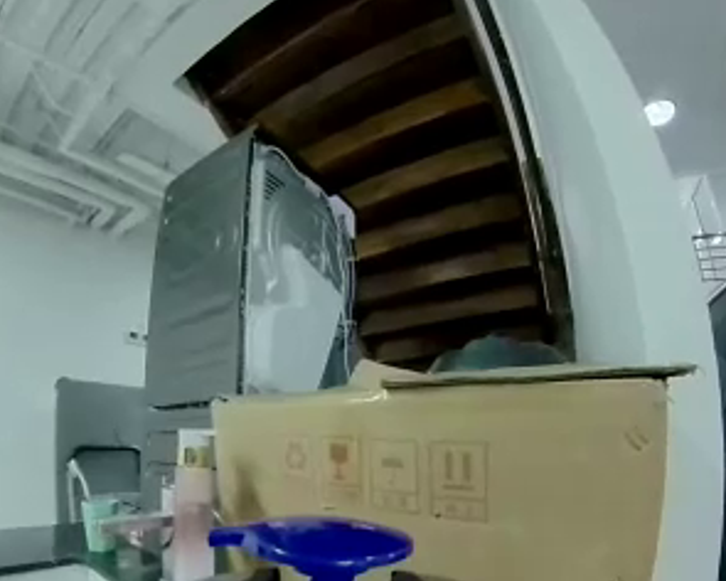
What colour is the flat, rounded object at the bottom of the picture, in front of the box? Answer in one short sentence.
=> It is deep blue.
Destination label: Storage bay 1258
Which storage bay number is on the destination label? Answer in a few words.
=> Storage bay 1258
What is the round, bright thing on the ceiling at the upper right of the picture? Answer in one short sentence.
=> It is a ceiling light.
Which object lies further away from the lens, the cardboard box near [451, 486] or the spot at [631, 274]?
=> The spot at [631, 274], by depth.
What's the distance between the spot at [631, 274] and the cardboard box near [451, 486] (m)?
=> About 0.4m.
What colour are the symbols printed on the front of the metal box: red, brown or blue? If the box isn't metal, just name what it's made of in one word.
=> Cardboard
